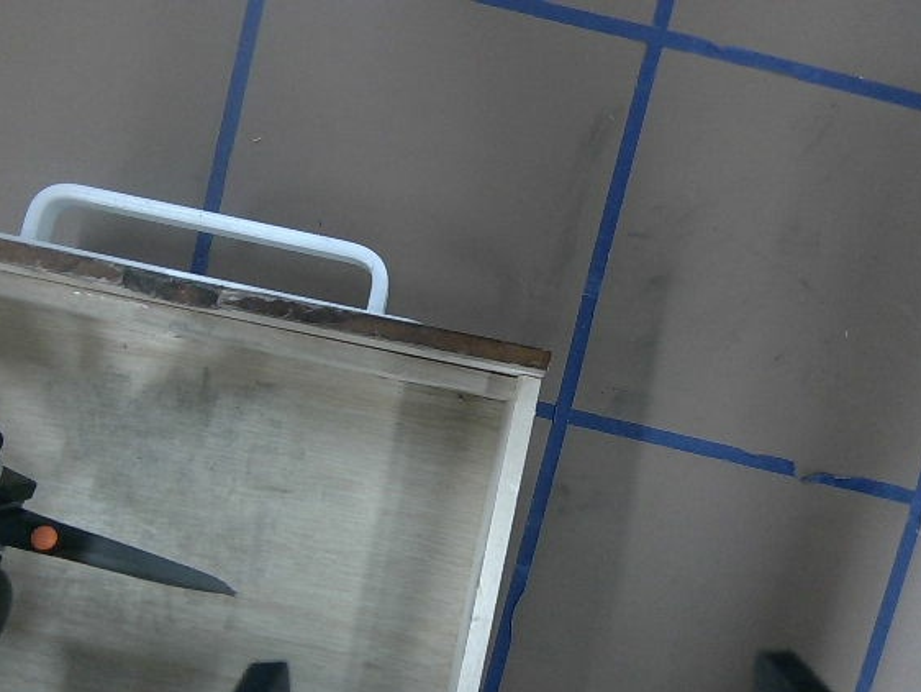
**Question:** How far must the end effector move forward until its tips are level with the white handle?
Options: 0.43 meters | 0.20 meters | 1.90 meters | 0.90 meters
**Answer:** 0.20 meters

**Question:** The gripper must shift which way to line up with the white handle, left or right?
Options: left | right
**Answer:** left

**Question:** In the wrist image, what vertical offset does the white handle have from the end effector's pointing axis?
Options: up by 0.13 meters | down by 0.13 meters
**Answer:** up by 0.13 meters

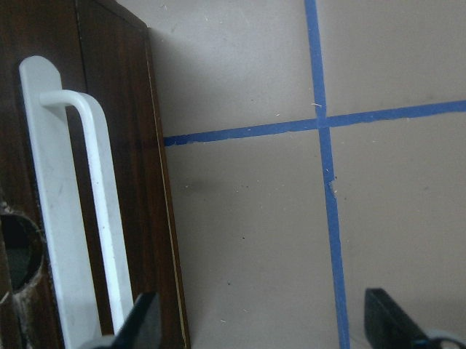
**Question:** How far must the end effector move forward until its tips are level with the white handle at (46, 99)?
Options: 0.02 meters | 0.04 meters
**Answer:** 0.04 meters

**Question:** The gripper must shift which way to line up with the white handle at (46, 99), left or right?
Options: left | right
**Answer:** left

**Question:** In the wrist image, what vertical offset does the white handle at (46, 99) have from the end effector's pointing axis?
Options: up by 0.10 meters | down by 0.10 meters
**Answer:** up by 0.10 meters

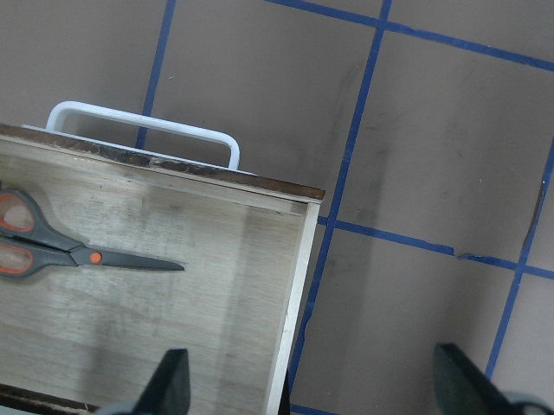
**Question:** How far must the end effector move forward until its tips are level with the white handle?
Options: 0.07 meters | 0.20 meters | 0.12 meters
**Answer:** 0.20 meters

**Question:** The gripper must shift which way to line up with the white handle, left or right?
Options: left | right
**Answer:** left

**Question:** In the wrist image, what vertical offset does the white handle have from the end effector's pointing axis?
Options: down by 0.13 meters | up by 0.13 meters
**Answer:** up by 0.13 meters

